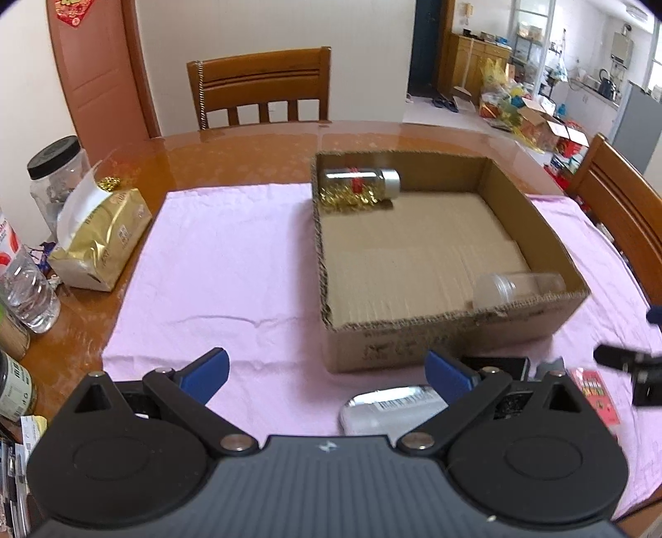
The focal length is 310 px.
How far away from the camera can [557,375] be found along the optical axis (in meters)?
0.076

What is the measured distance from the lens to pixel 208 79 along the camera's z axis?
0.643 metres

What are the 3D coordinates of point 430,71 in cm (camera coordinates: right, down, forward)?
(131.0, -261.7, 314.5)

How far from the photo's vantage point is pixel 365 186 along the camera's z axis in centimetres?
34.7

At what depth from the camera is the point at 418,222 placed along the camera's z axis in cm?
35.5

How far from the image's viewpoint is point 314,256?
0.330m

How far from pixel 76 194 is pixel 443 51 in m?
4.020

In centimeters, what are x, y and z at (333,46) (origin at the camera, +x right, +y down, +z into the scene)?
(3.4, -142.2, 152.3)

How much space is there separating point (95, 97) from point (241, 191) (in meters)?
1.554

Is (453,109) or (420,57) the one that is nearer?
(453,109)

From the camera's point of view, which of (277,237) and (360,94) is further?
(360,94)

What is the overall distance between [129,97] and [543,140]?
3.490m

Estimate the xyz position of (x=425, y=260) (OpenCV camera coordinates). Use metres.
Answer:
(0.102, -0.017, 0.314)

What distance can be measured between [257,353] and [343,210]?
0.196 meters

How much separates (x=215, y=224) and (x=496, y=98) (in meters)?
3.693

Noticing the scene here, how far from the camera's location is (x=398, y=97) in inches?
71.68

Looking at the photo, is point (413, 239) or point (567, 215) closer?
point (413, 239)

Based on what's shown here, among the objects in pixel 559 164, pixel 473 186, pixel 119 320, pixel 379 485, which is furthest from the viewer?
pixel 559 164

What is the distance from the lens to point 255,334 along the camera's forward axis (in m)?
0.270

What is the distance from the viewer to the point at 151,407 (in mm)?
79

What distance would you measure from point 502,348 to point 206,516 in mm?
294

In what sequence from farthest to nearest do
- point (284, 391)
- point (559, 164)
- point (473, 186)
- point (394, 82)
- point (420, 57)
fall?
point (420, 57) > point (394, 82) > point (559, 164) > point (473, 186) > point (284, 391)

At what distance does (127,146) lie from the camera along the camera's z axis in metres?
0.554
